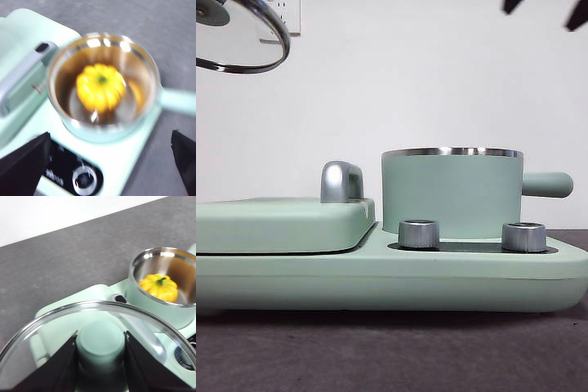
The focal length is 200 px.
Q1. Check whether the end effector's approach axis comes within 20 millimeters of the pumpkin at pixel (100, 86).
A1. No.

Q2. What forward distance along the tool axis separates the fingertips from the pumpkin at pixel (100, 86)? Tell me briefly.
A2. Something like 178 millimeters.

